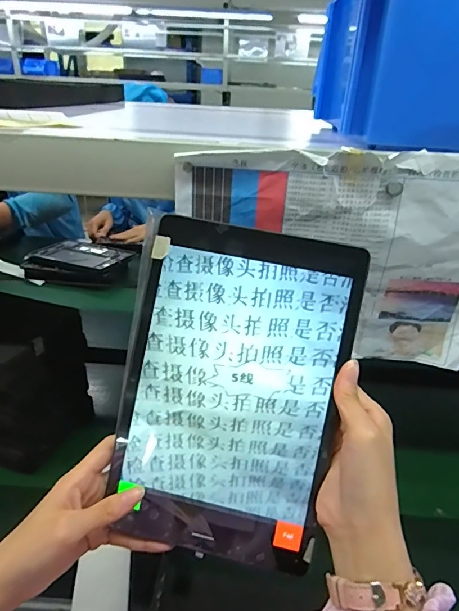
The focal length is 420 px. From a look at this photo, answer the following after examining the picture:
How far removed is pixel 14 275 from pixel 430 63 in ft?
3.877

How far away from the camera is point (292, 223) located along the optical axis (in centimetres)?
39.5

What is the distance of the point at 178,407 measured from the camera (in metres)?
0.342

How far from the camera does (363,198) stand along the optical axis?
1.229 feet

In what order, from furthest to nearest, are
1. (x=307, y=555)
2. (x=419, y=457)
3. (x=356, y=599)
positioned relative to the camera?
(x=419, y=457)
(x=307, y=555)
(x=356, y=599)

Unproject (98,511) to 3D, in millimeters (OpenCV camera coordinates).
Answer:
(-99, 156, 321)

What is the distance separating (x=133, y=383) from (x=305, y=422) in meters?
0.143

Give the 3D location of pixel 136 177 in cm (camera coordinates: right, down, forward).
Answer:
(-8.4, -11.6, 38.2)

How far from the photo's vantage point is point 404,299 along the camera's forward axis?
0.423 meters

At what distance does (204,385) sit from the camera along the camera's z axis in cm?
34.1

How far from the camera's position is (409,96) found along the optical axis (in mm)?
368

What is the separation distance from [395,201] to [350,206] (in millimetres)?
39

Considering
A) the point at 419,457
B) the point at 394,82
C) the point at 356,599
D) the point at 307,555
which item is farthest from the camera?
the point at 419,457

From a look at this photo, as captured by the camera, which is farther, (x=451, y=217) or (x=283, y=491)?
(x=451, y=217)

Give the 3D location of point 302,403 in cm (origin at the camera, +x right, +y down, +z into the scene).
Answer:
(5.7, 7.7, 33.1)

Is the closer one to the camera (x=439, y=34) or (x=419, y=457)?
(x=439, y=34)

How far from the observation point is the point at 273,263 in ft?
1.108

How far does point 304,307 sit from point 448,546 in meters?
0.447

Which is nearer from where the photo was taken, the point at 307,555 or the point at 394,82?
the point at 307,555

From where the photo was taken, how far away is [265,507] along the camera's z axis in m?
0.333

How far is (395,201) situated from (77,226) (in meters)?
1.839

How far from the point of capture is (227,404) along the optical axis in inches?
13.31

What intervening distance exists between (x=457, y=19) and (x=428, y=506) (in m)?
0.594
